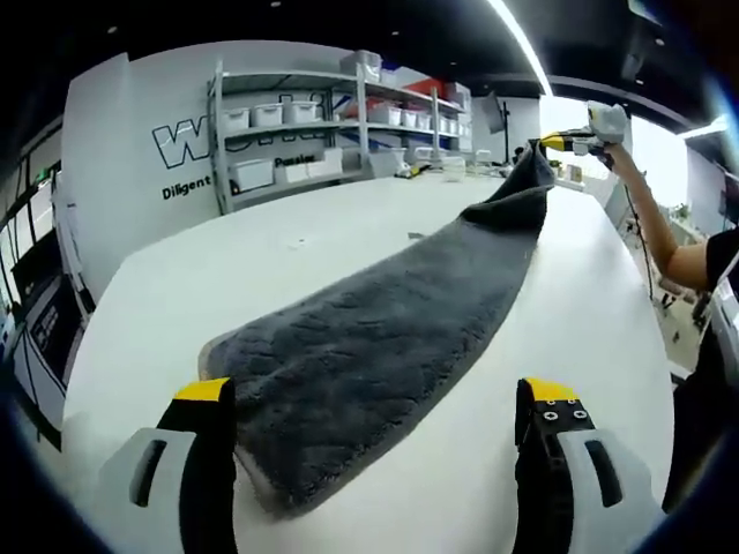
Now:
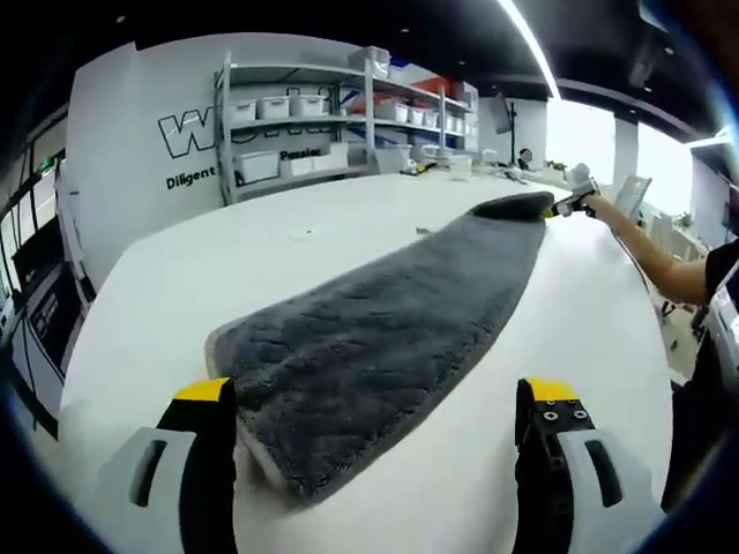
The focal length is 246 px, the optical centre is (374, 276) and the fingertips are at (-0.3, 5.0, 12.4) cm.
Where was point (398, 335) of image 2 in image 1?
[387, 344]
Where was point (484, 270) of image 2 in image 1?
[477, 274]
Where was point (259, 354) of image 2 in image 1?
[249, 367]
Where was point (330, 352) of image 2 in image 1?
[319, 363]
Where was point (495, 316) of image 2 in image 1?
[487, 322]
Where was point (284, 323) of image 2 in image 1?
[274, 335]
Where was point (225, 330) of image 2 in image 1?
[218, 342]
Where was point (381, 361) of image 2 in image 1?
[369, 371]
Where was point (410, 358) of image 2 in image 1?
[398, 367]
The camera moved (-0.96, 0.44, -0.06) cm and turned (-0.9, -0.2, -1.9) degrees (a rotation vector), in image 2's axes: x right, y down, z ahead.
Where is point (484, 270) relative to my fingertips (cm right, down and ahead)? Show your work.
Match in image 1: (477, 274)
Lens distortion: small
Corrected for the turn = (477, 274) rotated by (0.9, 0.2, 1.9) degrees = (478, 274)
Shift in x = 478 - 484 = -6 px, too small to triangulate
Estimated depth: about 27.7 cm
Right of the camera: about 13.3 cm
Down from the camera: about -0.7 cm
From the fingertips = (right, down, depth) - fingertips = (13.3, -0.7, 27.7) - (-0.3, 5.0, 12.4) = (13.6, -5.7, 15.3) cm
Between the fingers? no
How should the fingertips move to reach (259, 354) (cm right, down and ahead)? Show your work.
Match in image 1: (249, 367)
Lens distortion: too large to triangulate
Estimated depth: about 15.8 cm
Right of the camera: about -8.4 cm
Down from the camera: about 5.7 cm
From the fingertips = (right, down, depth) - fingertips = (-8.4, 5.7, 15.8) - (-0.3, 5.0, 12.4) = (-8.1, 0.7, 3.4) cm
Between the fingers? no
